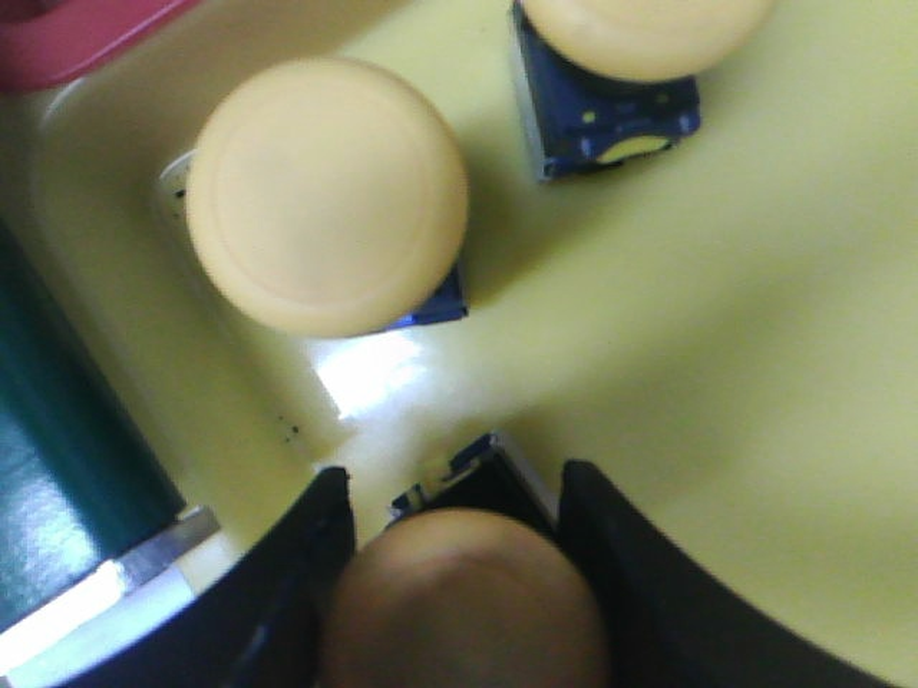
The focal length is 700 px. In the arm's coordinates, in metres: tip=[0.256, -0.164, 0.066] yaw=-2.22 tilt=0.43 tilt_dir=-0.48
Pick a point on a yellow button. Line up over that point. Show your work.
Yellow button: pixel (462, 601)
Where the gripper would land: (472, 521)
Gap right in the image ≈ 0.001 m
Gap up in the image ≈ -0.002 m
Image right, in the arm's axes = (cos(yaw), sin(yaw)) = (cos(-2.22), sin(-2.22)) = (-0.605, -0.797)
Image up, in the arm's axes = (-sin(yaw), cos(yaw)) = (0.797, -0.605)
Move = gap right × image right + gap up × image up = 0.001 × (-0.605, -0.797) + (-0.002) × (0.797, -0.605) = (-0.002, 0.000) m
New position = tip + move = (0.256, -0.164) + (-0.002, 0.000) = (0.254, -0.164) m
Distance to move = √((-0.002)² + 0.000²) = 0.002 m
Lined up before moving (within 0.02 m)? 0.002 < 0.02, so yes
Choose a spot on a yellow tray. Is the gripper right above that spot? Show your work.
Yellow tray: pixel (746, 360)
Where the gripper would land: (472, 521)
Gap right in the image ≈ 0.061 m
Gap up in the image ≈ 0.025 m
Image right, in the arm's axes = (cos(yaw), sin(yaw)) = (cos(-2.22), sin(-2.22)) = (-0.605, -0.797)
Image up, in the arm's axes = (-sin(yaw), cos(yaw)) = (0.797, -0.605)
Move = gap right × image right + gap up × image up = 0.061 × (-0.605, -0.797) + 0.025 × (0.797, -0.605) = (-0.017, -0.064) m
New position = tip + move = (0.256, -0.164) + (-0.017, -0.064) = (0.239, -0.228) m
Distance to move = √((-0.017)² + (-0.064)²) = 0.066 m
Lined up (within 0.02 m)? 0.066 ≥ 0.02, so no
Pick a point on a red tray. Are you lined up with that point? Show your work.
Red tray: pixel (71, 30)
Where the gripper would land: (472, 521)
Gap right in the image ≈ -0.080 m
Gap up in the image ≈ 0.096 m
Image right, in the arm's axes = (cos(yaw), sin(yaw)) = (cos(-2.22), sin(-2.22)) = (-0.605, -0.797)
Image up, in the arm's axes = (-sin(yaw), cos(yaw)) = (0.797, -0.605)
Move = gap right × image right + gap up × image up = -0.080 × (-0.605, -0.797) + 0.096 × (0.797, -0.605) = (0.125, 0.006) m
New position = tip + move = (0.256, -0.164) + (0.125, 0.006) = (0.381, -0.158) m
Distance to move = √(0.125² + 0.006²) = 0.125 m
Lined up (within 0.02 m)? 0.125 ≥ 0.02, so no
